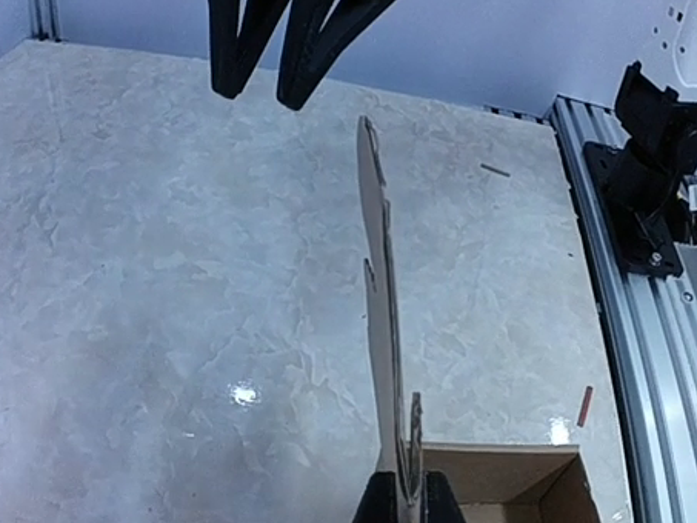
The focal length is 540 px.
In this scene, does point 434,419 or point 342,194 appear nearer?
point 434,419

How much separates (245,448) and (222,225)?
7.35 inches

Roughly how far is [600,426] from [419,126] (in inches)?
14.00

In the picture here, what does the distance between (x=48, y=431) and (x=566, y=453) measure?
29.2 cm

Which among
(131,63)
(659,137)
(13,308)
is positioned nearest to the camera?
(13,308)

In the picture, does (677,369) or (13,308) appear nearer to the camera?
(13,308)

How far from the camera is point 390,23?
0.619 metres

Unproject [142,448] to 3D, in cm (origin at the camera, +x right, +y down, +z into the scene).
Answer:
(-12.1, 10.9, 29.1)

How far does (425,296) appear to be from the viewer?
0.399m

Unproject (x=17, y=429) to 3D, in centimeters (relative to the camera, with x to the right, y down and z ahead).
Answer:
(-20.3, 10.5, 28.1)

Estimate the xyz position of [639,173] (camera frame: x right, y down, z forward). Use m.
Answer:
(0.271, -0.080, 0.453)

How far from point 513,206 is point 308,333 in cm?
23.6

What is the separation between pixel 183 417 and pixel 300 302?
117mm

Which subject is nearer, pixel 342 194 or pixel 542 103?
pixel 342 194

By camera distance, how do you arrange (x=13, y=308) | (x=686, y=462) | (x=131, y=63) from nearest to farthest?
(x=686, y=462) → (x=13, y=308) → (x=131, y=63)

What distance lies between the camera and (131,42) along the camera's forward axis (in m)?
0.672

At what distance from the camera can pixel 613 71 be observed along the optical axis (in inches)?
24.38

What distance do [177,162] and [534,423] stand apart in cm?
36.4

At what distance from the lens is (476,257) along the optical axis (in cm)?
43.1

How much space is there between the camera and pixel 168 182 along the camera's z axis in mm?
450

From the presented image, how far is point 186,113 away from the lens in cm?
52.6

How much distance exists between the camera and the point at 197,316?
14.22 inches

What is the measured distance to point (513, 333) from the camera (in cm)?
38.1
